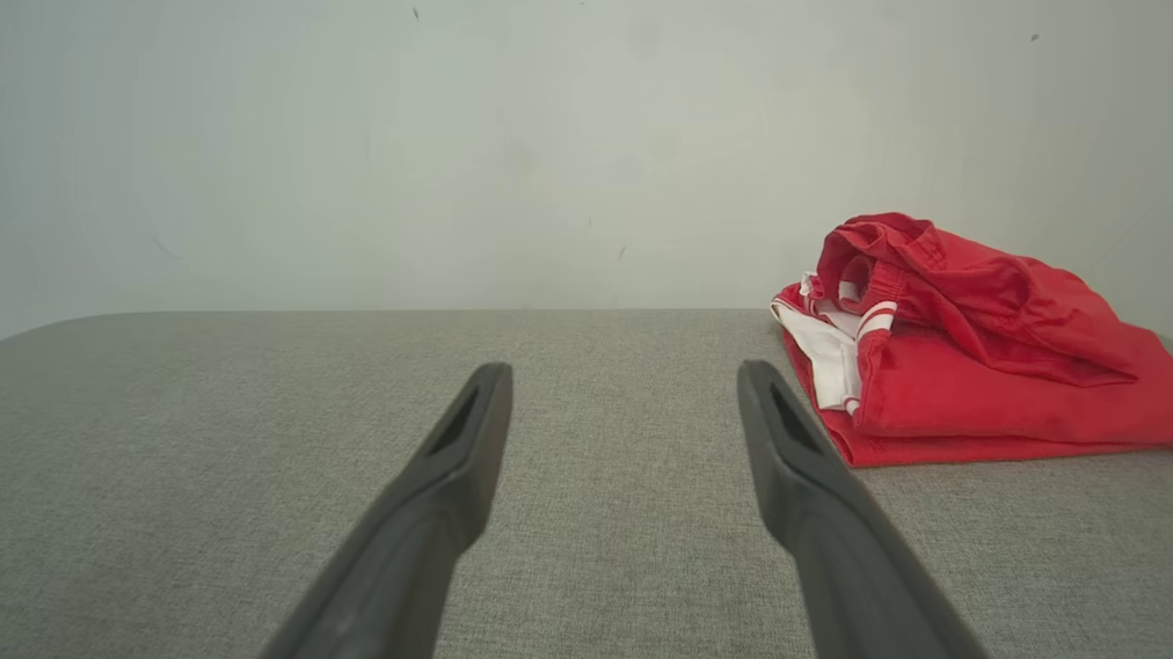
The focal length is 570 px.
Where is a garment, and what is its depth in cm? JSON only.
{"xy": [980, 356], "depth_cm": 25.8}
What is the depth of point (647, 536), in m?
0.20
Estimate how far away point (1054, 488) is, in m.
0.23
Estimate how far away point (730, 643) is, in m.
0.17
